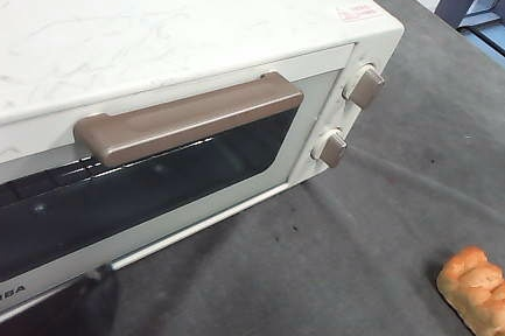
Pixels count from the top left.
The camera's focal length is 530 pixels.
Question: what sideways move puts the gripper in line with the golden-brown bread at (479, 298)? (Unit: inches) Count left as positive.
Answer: -5.9

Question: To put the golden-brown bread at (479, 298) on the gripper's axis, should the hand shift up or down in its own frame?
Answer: down

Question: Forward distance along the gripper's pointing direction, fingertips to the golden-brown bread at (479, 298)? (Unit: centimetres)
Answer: 30.9

